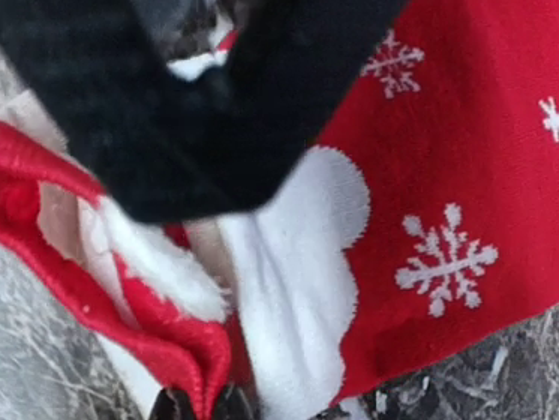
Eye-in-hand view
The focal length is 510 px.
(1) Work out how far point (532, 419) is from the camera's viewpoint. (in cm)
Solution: 12 cm
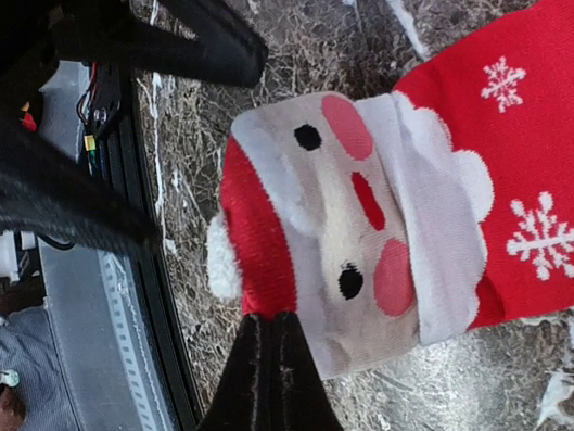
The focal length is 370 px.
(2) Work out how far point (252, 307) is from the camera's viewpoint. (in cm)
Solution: 9 cm
